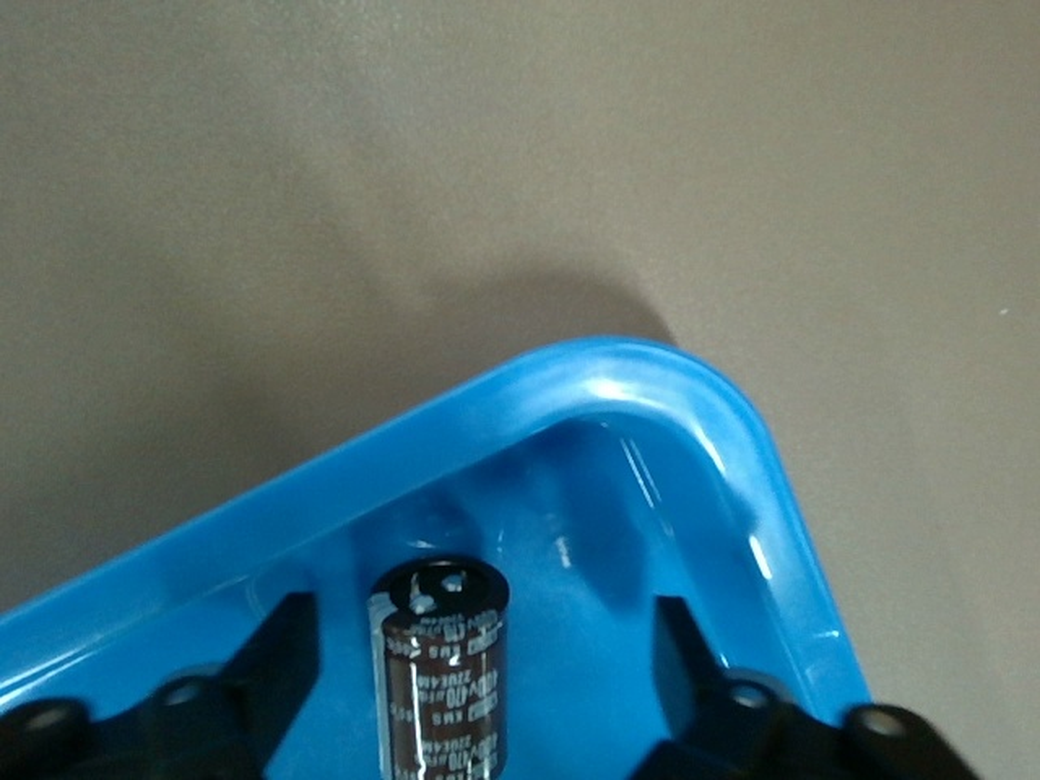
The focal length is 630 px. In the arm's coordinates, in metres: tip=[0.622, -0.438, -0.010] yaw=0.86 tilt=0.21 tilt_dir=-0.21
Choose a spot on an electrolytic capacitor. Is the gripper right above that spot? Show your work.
Electrolytic capacitor: at (441, 658)
Spot straight below the gripper: (485, 634)
Offset right in the picture ≈ -0.011 m
Offset up in the picture ≈ 0.020 m, after correcting for the viewing angle (in raw pixels, the point is below the landing spot)
Picture right, in the arm's axes = (cos(yaw), sin(yaw)) = (cos(0.86), sin(0.86)) = (0.652, 0.758)
Picture up, in the arm's axes = (-sin(yaw), cos(yaw)) = (-0.758, 0.652)
Move = offset right × picture right + offset up × picture up = -0.011 × (0.652, 0.758) + 0.020 × (-0.758, 0.652) = (-0.022, 0.005) m
Goal = tip + move = (0.622, -0.438) + (-0.022, 0.005) = (0.600, -0.433) m
Length of the move = √((-0.022)² + 0.005²) = 0.023 m
Lined up (within 0.02 m)? 0.023 ≥ 0.02, so no
